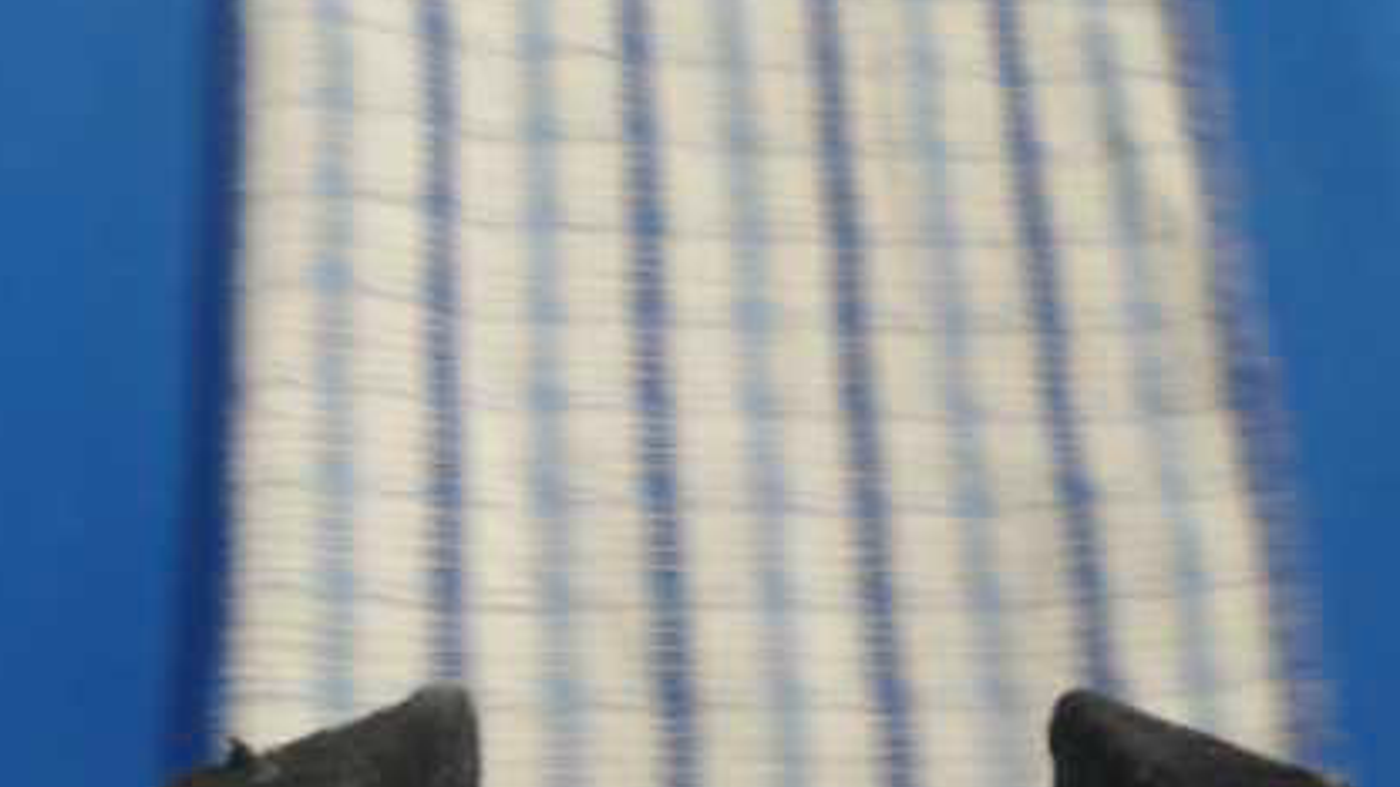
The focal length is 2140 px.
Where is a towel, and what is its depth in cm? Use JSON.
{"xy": [752, 475], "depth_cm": 27.4}
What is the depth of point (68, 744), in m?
0.250
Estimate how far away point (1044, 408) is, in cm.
28.4
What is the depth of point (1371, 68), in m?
0.320
